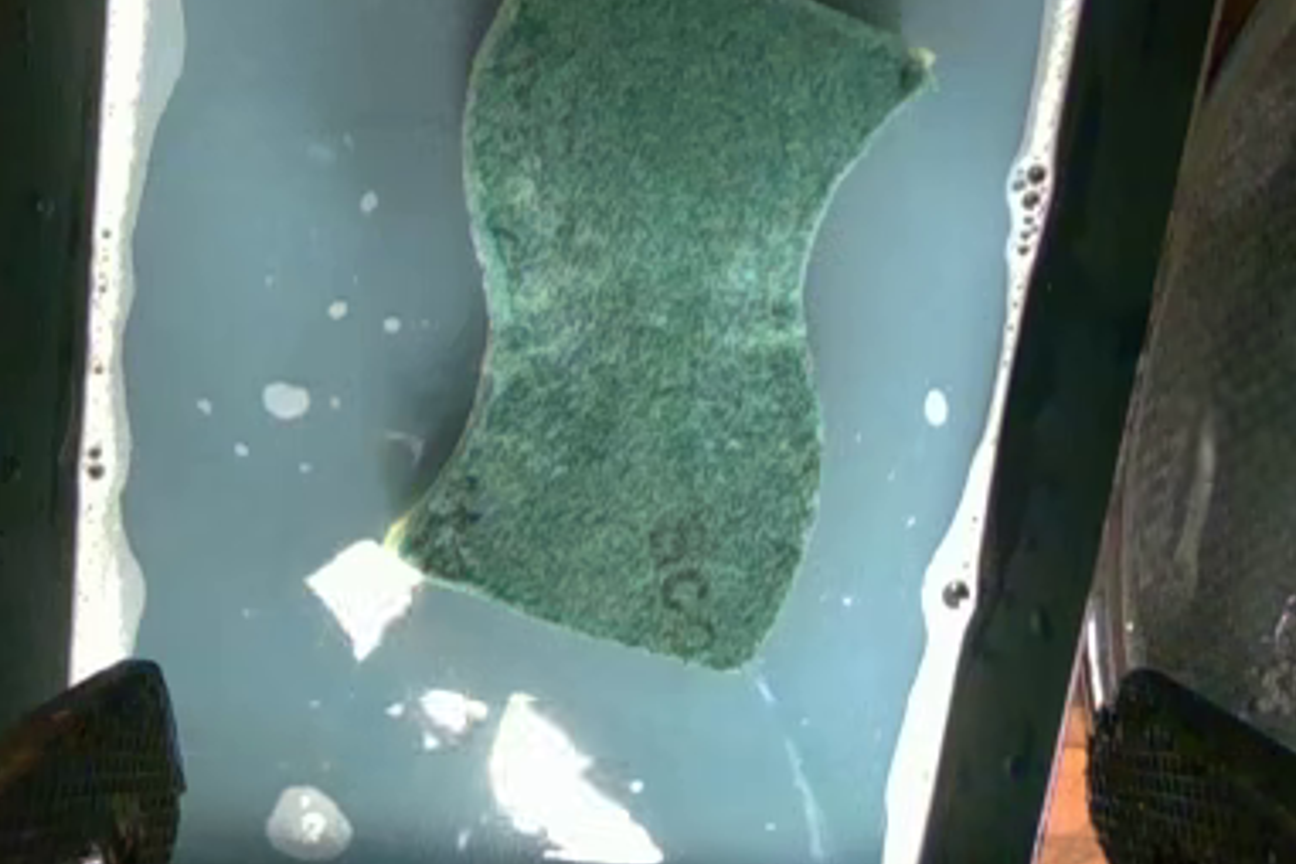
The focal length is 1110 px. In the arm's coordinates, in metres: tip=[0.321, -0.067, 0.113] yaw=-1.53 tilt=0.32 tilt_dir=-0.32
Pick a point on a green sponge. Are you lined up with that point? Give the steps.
Green sponge: at (665, 335)
Where the gripper would land: (566, 443)
Offset right in the image: about 0.017 m
Offset up in the image: about 0.018 m
Image right, in the arm's axes = (cos(yaw), sin(yaw)) = (cos(-1.53), sin(-1.53)) = (0.041, -0.999)
Image up, in the arm's axes = (-sin(yaw), cos(yaw)) = (0.999, 0.041)
Move = offset right * image right + offset up * image up = 0.017 * (0.041, -0.999) + 0.018 * (0.999, 0.041) = (0.019, -0.016) m
Target = tip + move = (0.321, -0.067) + (0.019, -0.016) = (0.340, -0.083) m
Distance to move = sqrt(0.019^2 + (-0.016)^2) = 0.025 m
Lined up (within 0.02 m)? 0.025 >= 0.02, so no
